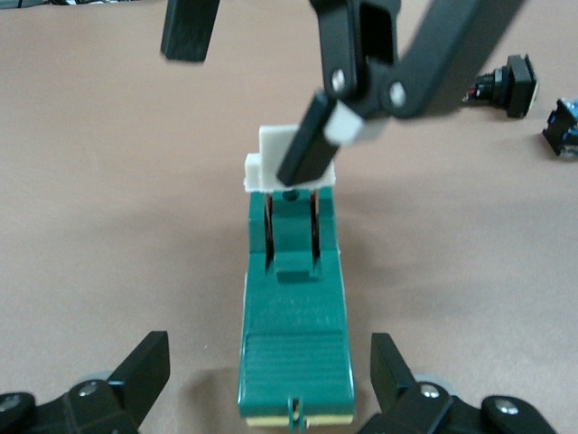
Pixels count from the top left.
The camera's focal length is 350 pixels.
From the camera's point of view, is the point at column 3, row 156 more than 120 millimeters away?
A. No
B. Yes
B.
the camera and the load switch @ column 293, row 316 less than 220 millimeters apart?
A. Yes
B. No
A.
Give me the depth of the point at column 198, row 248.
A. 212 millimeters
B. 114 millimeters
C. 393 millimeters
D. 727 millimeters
A.
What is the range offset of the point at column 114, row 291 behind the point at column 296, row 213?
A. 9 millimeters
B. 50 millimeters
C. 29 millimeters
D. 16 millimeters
C.
